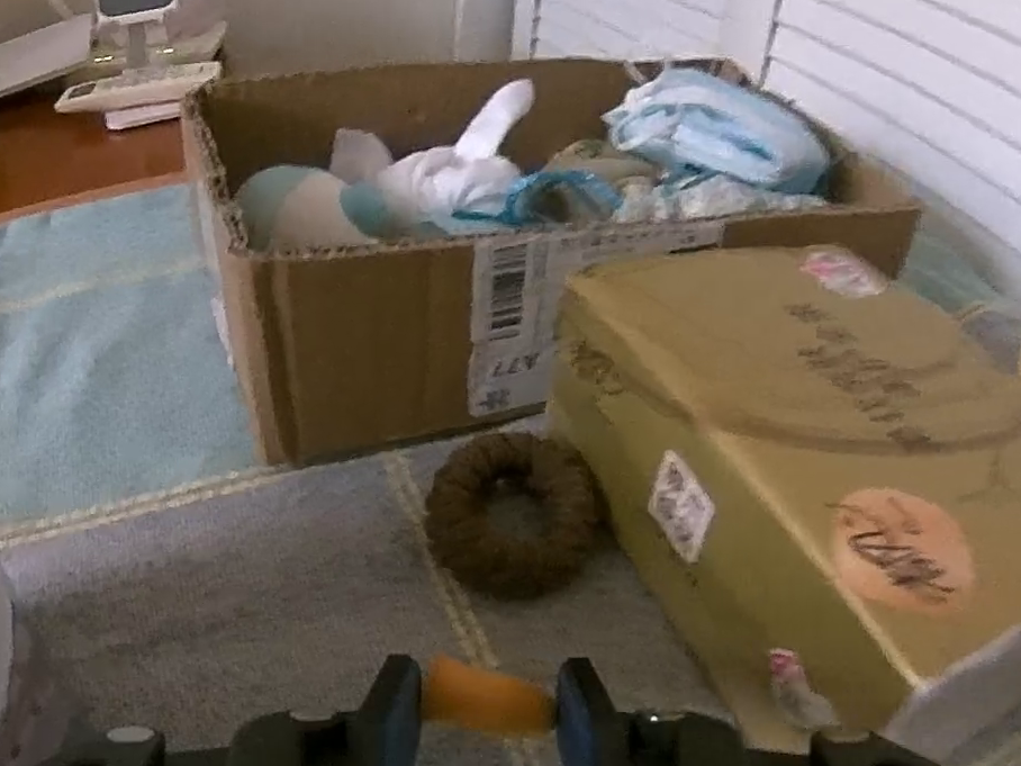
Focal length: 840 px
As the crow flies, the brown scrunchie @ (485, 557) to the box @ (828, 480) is 3.2 inches.
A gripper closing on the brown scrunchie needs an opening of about 1.7 inches.
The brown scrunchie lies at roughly 7.8 inches from the camera.
